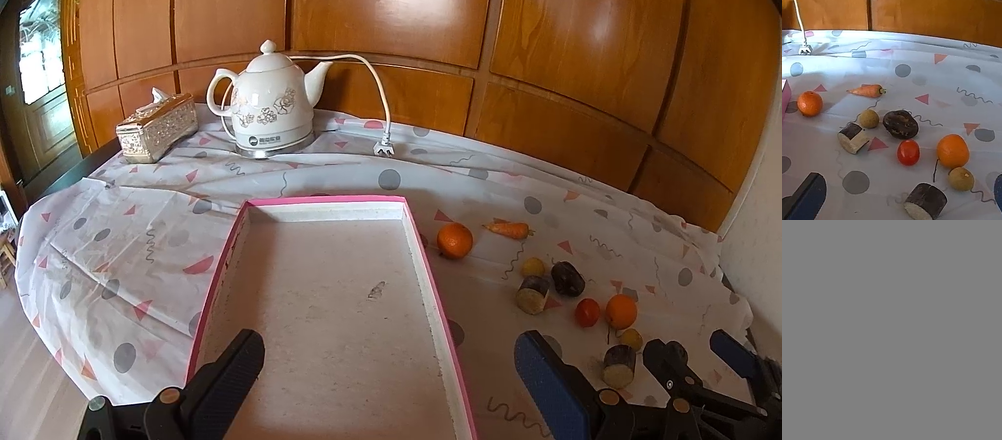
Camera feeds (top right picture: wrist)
Does the tomato near column 908, row 152 measure less than 1 cm from side to side?
Nope

Next, the distance between the small yellow fruit near column 961, row 178 and the carrot near column 866, row 90. Answer in cm. Use a full sentence.
Measured in 3D, the distance from the small yellow fruit near column 961, row 178 to the carrot near column 866, row 90 is 20.6 cm.

In this picture, how far from the camera is the tomato near column 908, row 152? Answer in cm. Use a full sentence.
The tomato near column 908, row 152 lies at roughly 23.9 cm from the camera.

